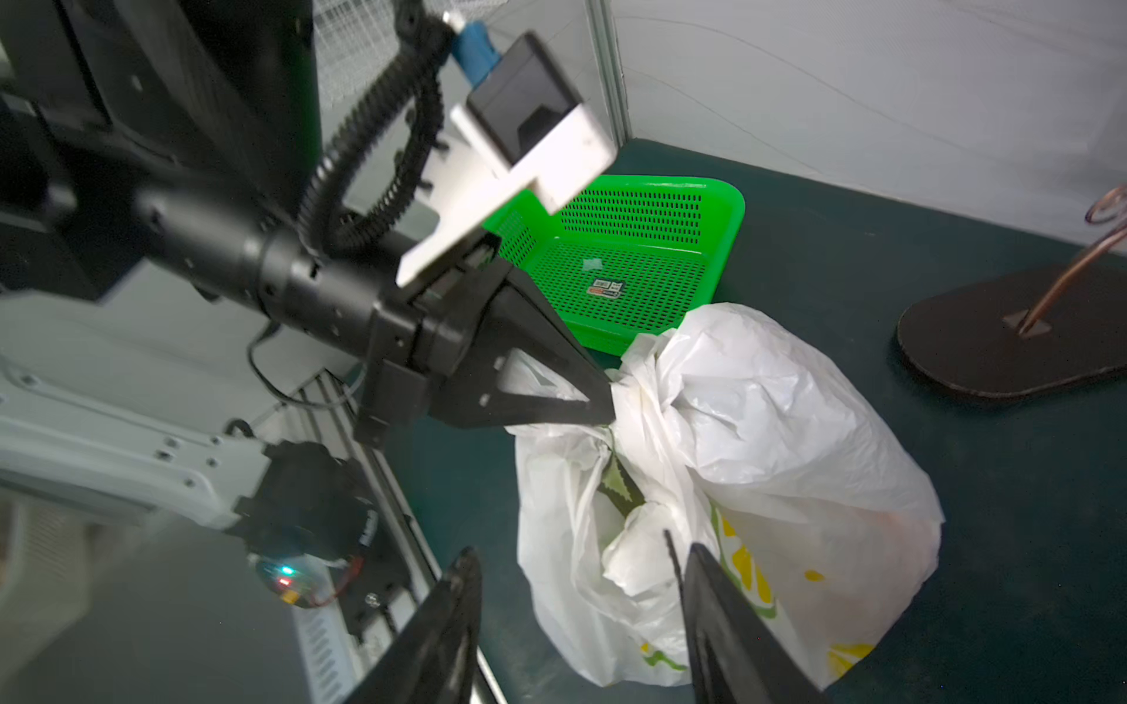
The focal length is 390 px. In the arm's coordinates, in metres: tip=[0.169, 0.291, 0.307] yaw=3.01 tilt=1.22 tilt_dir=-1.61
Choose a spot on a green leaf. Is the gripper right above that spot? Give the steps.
Green leaf: pixel (620, 481)
Where the gripper would land: (643, 651)
Offset right in the picture ≈ 0.000 m
Offset up in the picture ≈ 0.059 m
Picture right, in the arm's axes = (cos(yaw), sin(yaw)) = (cos(3.01), sin(3.01)) = (-0.991, 0.131)
Picture up, in the arm's axes = (-sin(yaw), cos(yaw)) = (-0.131, -0.991)
Move = offset right × picture right + offset up × picture up = 0.000 × (-0.991, 0.131) + 0.059 × (-0.131, -0.991) = (-0.008, -0.058) m
Target = tip + move = (0.169, 0.291) + (-0.008, -0.058) = (0.161, 0.233) m
Distance to move = √((-0.008)² + (-0.058)²) = 0.059 m
Lined up (within 0.02 m)? 0.059 ≥ 0.02, so no
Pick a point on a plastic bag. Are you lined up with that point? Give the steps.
Plastic bag: pixel (762, 439)
Where the gripper would land: (643, 651)
Offset right in the picture ≈ 0.067 m
Offset up in the picture ≈ 0.063 m
Picture right, in the arm's axes = (cos(yaw), sin(yaw)) = (cos(3.01), sin(3.01)) = (-0.991, 0.131)
Picture up, in the arm's axes = (-sin(yaw), cos(yaw)) = (-0.131, -0.991)
Move = offset right × picture right + offset up × picture up = 0.067 × (-0.991, 0.131) + 0.063 × (-0.131, -0.991) = (-0.075, -0.054) m
Target = tip + move = (0.169, 0.291) + (-0.075, -0.054) = (0.094, 0.237) m
Distance to move = √((-0.075)² + (-0.054)²) = 0.092 m
Lined up (within 0.02 m)? 0.092 ≥ 0.02, so no
